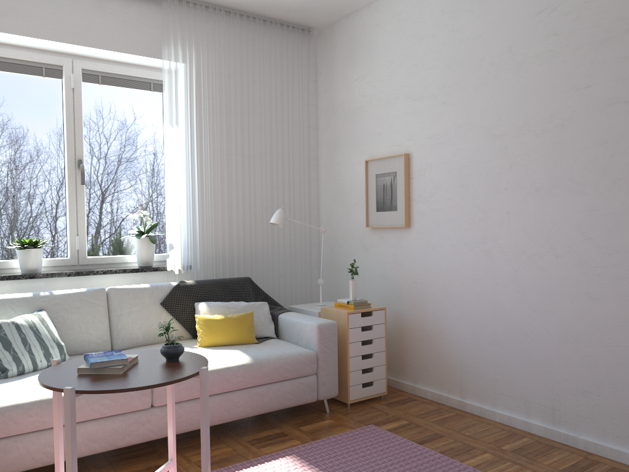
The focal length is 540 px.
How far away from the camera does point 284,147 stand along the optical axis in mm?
4522

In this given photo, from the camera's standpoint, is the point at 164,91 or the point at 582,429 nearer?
the point at 582,429

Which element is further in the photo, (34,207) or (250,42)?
(250,42)

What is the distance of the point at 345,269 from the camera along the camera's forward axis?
453cm

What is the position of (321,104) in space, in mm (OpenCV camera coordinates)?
(61, -1222, 4731)

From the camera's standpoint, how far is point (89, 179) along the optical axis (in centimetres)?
394

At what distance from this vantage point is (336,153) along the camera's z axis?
180 inches

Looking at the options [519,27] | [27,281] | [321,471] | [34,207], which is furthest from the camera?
[34,207]

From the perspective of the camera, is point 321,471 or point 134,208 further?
point 134,208

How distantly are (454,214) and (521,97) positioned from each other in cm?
83

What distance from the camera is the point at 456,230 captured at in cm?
356

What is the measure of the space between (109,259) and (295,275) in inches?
58.0

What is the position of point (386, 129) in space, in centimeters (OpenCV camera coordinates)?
(54, -87, 408)

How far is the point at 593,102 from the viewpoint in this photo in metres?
2.80

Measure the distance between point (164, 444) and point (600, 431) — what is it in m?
2.34

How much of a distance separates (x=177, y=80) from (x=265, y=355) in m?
2.10

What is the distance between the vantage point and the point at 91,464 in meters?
2.81

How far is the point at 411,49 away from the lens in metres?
3.84

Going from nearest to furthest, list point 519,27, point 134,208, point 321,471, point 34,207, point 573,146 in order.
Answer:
point 321,471
point 573,146
point 519,27
point 34,207
point 134,208

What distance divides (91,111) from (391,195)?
7.42 feet

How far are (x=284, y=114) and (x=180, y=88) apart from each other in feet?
2.99

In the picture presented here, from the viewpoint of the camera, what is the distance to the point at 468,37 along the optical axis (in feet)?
11.3

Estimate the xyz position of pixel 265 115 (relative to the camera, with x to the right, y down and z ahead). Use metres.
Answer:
(-0.40, -1.05, 4.41)
